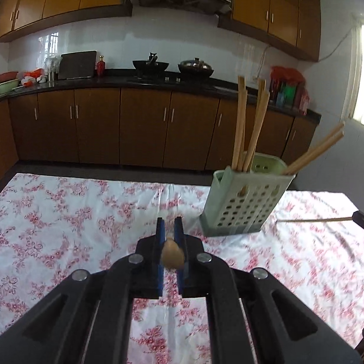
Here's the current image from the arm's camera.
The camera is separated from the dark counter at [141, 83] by 1161 millimeters.
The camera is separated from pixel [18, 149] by 1228 millimeters.
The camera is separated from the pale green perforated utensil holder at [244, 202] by 278 millimeters.
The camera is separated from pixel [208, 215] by 318 millimeters.
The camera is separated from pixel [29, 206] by 275 millimeters.
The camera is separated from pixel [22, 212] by 256 millimeters.
